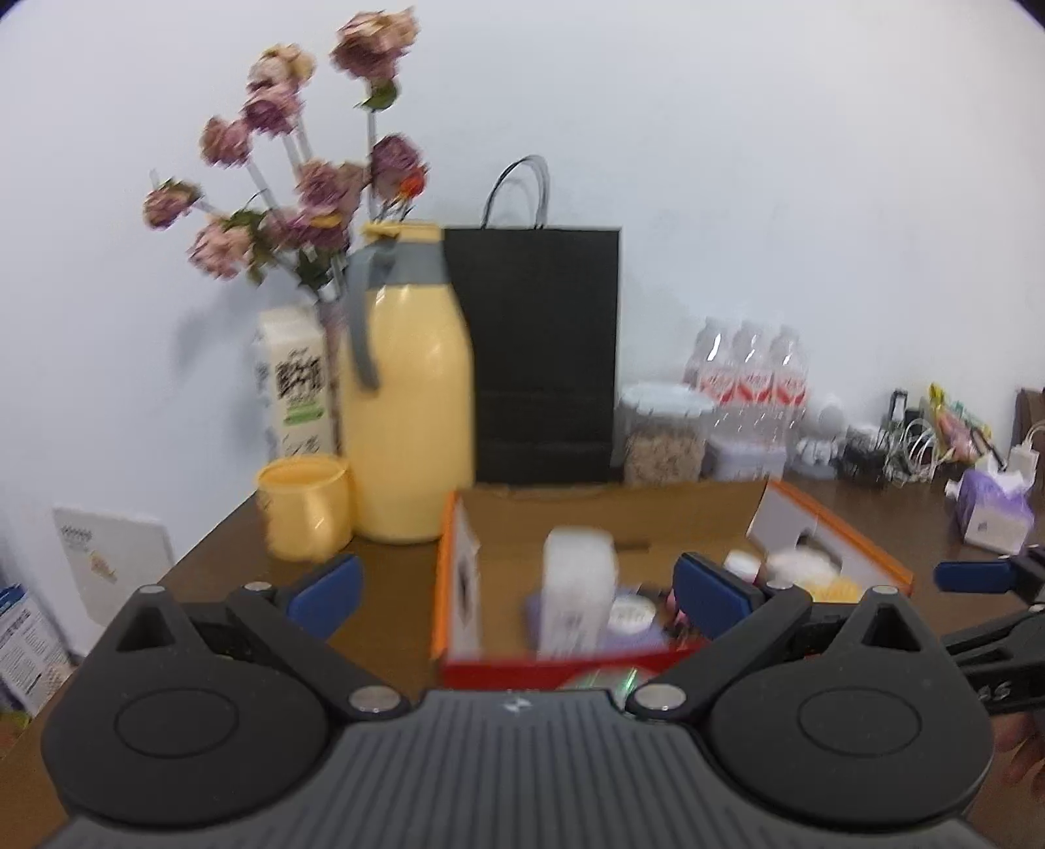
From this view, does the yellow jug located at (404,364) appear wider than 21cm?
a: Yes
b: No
b

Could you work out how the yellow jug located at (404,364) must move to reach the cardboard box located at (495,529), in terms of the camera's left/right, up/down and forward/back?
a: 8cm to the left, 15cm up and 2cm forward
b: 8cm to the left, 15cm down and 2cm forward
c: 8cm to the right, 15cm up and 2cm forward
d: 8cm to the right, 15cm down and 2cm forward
d

